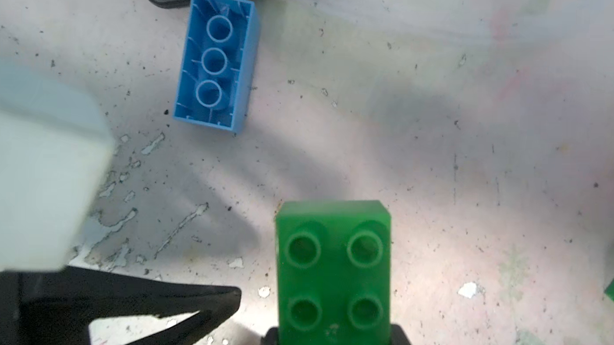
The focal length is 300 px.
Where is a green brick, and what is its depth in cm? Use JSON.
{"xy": [333, 318], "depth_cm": 7.7}
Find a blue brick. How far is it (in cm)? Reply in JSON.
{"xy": [222, 33], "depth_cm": 16.4}
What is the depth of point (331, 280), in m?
0.076
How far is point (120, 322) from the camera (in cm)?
17.4
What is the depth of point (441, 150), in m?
0.187
